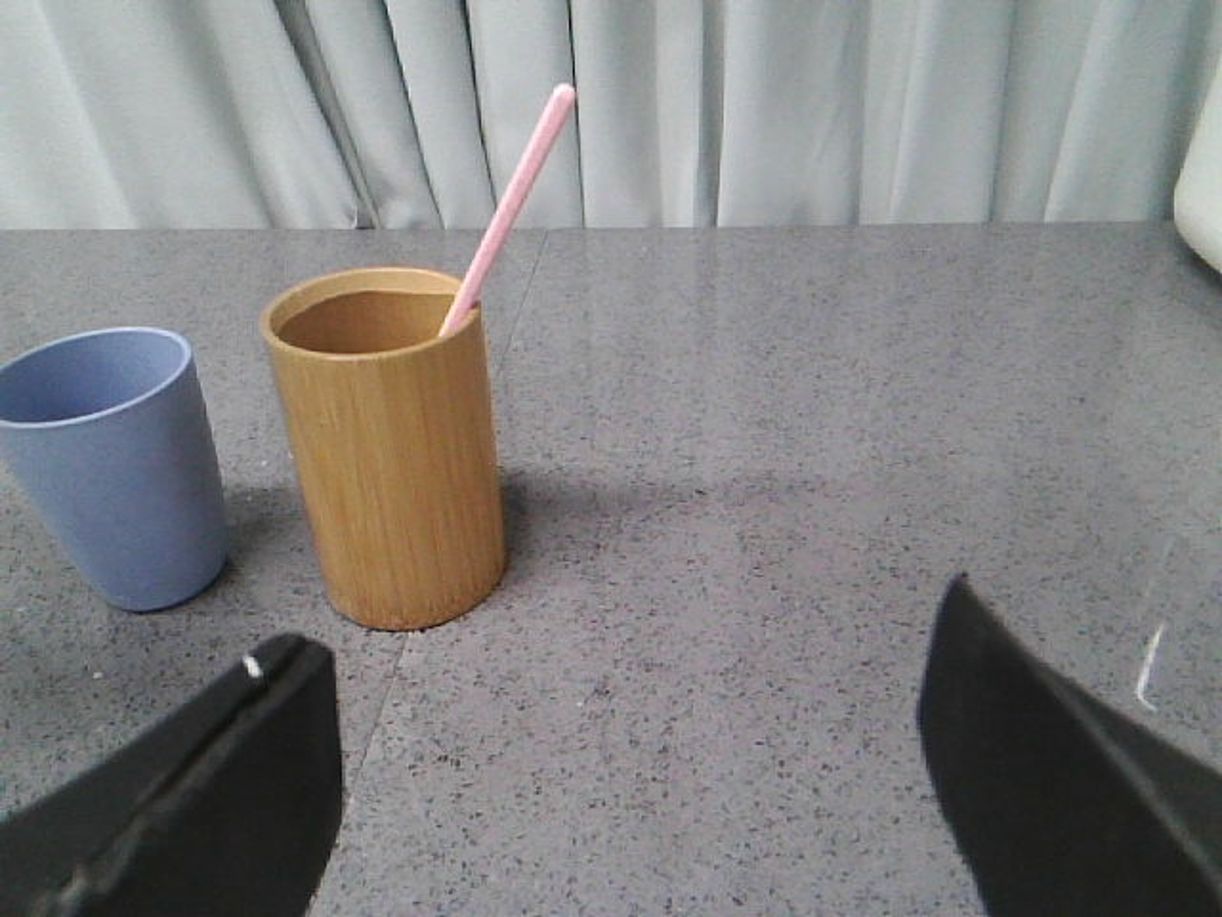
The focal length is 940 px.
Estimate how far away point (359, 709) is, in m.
0.363
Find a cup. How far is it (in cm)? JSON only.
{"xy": [107, 447], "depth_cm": 35.6}
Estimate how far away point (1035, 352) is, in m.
0.578
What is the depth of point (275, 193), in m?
0.796
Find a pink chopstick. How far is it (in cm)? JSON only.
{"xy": [562, 100], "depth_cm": 31.5}
